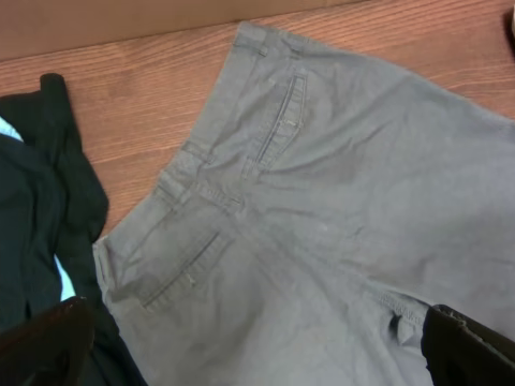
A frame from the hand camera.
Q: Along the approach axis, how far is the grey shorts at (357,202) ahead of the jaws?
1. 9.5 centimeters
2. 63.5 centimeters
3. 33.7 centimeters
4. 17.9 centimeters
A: 3
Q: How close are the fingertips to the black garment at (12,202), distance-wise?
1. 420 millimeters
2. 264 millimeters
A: 1
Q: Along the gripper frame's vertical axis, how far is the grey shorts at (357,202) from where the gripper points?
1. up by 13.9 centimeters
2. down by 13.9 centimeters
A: 2
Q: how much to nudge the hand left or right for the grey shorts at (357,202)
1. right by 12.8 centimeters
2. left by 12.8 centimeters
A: 1
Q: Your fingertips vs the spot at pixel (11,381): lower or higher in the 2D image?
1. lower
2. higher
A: 2
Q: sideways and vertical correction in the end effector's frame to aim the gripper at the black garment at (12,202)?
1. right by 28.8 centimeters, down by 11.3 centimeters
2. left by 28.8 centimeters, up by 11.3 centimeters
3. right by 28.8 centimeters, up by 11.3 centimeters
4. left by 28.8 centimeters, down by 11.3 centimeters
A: 4
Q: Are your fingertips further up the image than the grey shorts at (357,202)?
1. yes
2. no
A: 2
